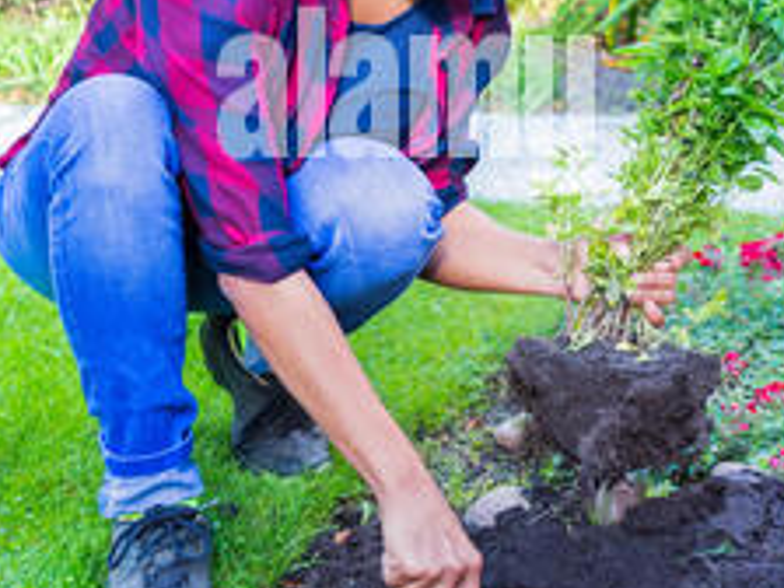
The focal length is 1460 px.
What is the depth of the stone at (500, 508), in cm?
230.9
